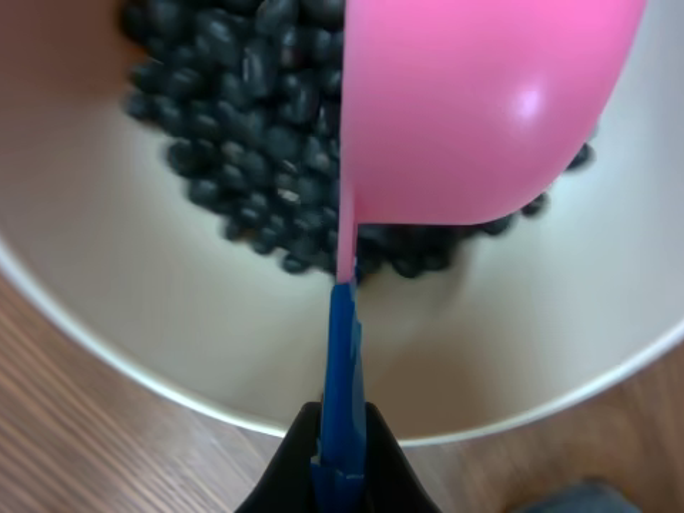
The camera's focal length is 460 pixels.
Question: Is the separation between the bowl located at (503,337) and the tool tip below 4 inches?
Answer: yes

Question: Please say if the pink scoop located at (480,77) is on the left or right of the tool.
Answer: right

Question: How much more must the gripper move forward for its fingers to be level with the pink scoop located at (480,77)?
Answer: 0.015 meters

